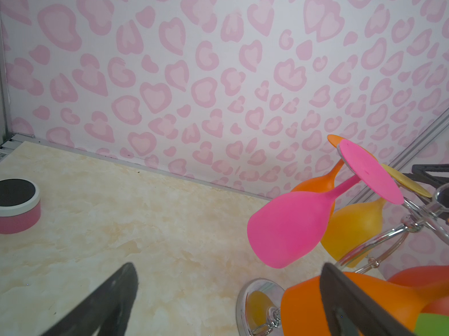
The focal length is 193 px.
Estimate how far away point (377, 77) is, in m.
0.56
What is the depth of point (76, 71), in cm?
41.5
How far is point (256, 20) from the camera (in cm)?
42.9
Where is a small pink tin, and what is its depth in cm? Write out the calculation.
Position in the image: (9, 209)
Edges: (8, 179), (14, 233)
Size in pixels = sqrt((14 - 8)^2 + (233 - 179)^2) = 54 px
True size: about 8.0 cm
Distance from the camera = focal length * true size / size in pixels = 193 * 8.0 / 54 = 28.6 cm
